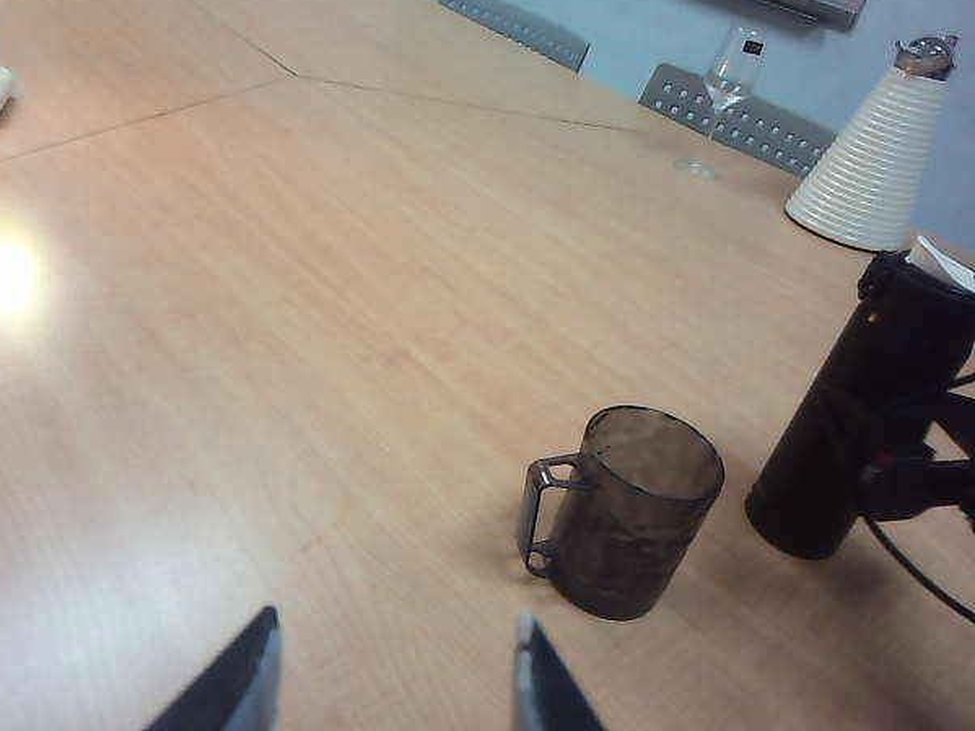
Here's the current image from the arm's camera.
right shift needed to reach the black thermos cup seen at (853, 422)?
A. Yes
B. No
A

The black thermos cup seen at (853, 422): how far in front of the fingers, along the direction the hand points?
A. 8.6 in
B. 14.5 in
A

